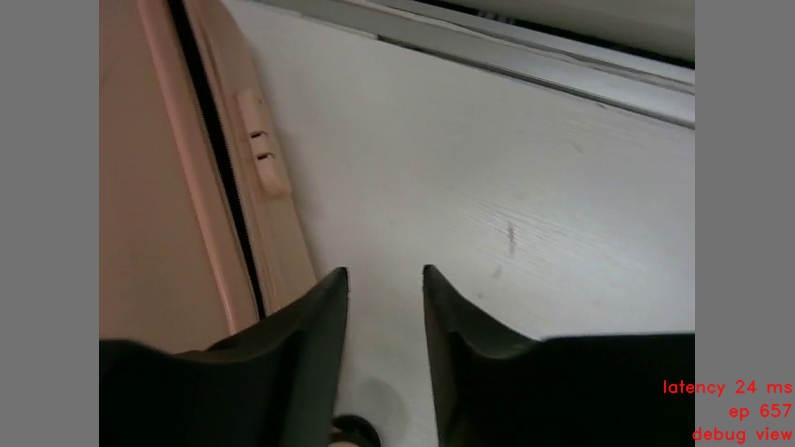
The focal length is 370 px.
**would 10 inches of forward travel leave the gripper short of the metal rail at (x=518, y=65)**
no

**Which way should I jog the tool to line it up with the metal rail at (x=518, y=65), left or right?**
right

